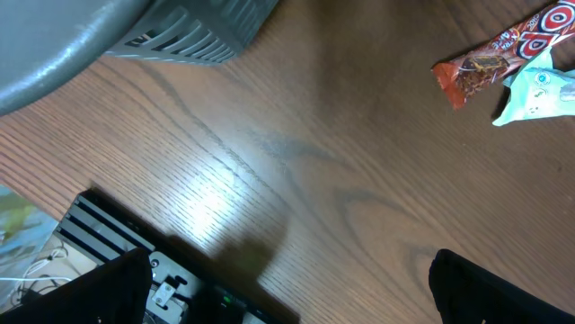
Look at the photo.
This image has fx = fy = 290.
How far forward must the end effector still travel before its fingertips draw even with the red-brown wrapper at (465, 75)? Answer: 9.6 inches
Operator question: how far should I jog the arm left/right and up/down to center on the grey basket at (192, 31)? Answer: Left 1.9 inches, up 2.6 inches
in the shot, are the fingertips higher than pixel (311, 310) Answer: Yes
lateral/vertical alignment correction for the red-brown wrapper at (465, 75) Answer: Right 7.3 inches, up 0.8 inches
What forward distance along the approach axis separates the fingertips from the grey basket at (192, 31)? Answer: 3.4 inches
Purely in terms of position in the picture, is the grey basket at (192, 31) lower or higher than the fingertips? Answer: Higher
